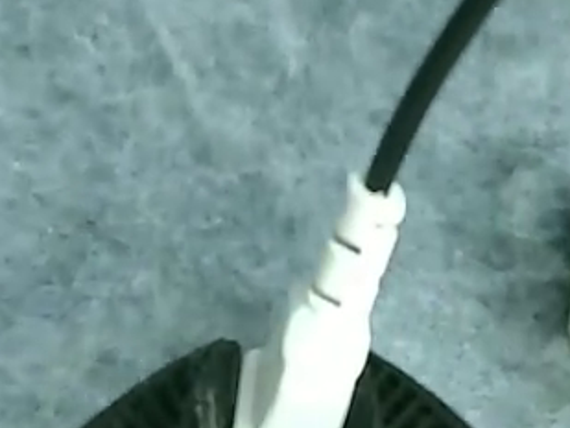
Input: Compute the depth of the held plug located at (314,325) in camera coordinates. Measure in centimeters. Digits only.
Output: 11.0
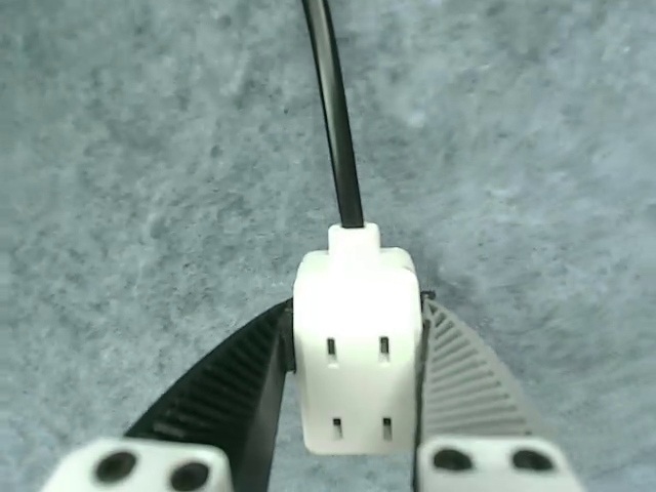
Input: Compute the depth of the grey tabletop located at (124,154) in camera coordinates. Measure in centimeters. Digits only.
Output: 12.2
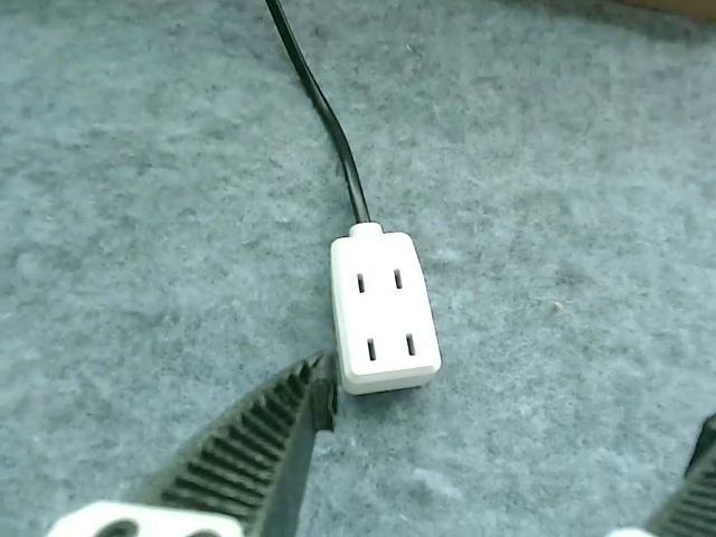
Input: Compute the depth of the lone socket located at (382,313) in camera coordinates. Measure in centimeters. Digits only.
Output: 15.6
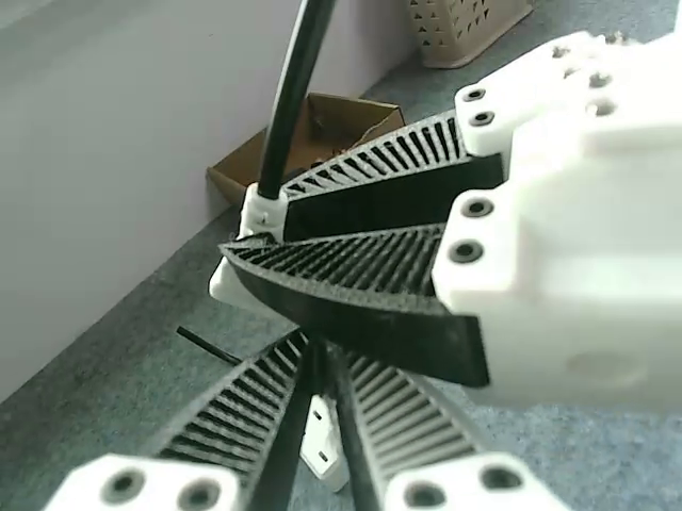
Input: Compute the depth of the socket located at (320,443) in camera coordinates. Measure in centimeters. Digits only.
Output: 25.6
